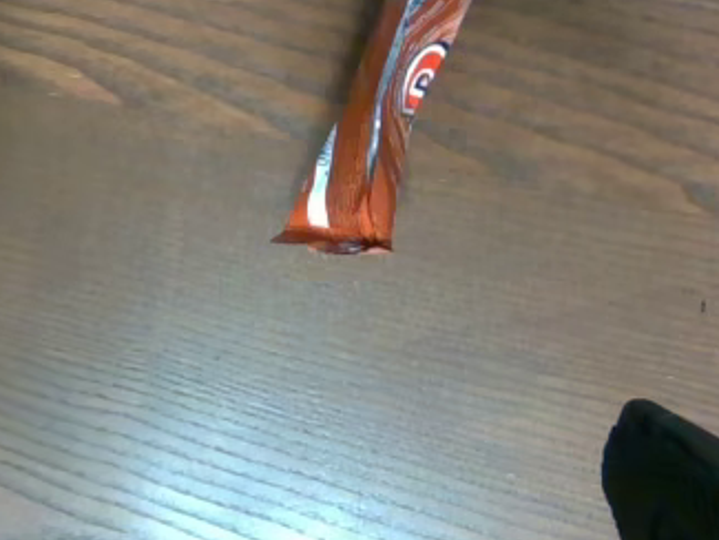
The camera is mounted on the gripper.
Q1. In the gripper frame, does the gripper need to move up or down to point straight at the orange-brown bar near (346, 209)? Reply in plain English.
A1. In the gripper frame, pointing straight at the orange-brown bar near (346, 209) requires the gripper to move down.

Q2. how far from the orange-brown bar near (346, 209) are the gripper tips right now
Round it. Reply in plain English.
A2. The orange-brown bar near (346, 209) sits 18 centimetres from the gripper's fingertips.

